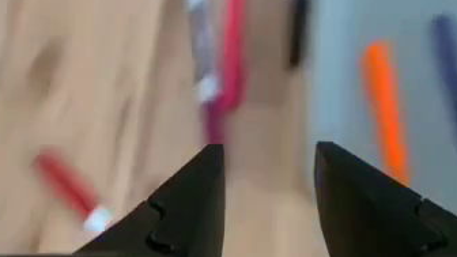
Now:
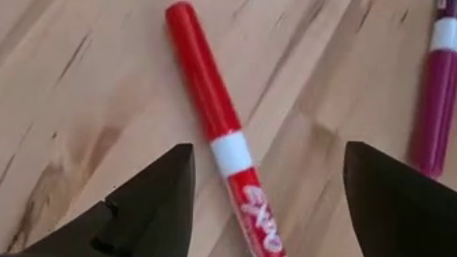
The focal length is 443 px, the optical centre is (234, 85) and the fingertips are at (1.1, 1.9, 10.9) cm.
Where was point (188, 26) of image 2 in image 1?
[53, 160]
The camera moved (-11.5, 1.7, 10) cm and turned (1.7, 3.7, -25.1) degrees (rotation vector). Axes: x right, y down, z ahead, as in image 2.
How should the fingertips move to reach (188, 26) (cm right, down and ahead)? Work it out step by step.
In image 1: (53, 160)
Lens distortion: small
With the camera's turn undone = (53, 160) rotated by (-1.7, -3.7, 25.1) degrees = (1, 82)
Parallax in x = 1 - 188 = -187 px
Pixels from centre = 1 - 234 = -233 px
Depth = (focal length × move right - pixels from centre × move ahead) / parallax = (443 × (-11.5) - (-233) × 10) / (-187) = (-5094.5 - (-2330)) / (-187) = -2764.5 / (-187) = 14.8 cm
Right of the camera = (x - centre x) × depth / focal length = (188 - 234) × 14.8 / 443 = -1.5 cm
Down from the camera = (y - centre y) × depth / focal length = (26 - 85) × 14.8 / 443 = -2.0 cm
From the fingertips = (right, down, depth) - fingertips = (-1.5, -2.0, 14.8) - (1.1, 1.9, 10.9) = (-2.6, -3.9, 3.9) cm
If I closed now, would that point be between the fingertips? no
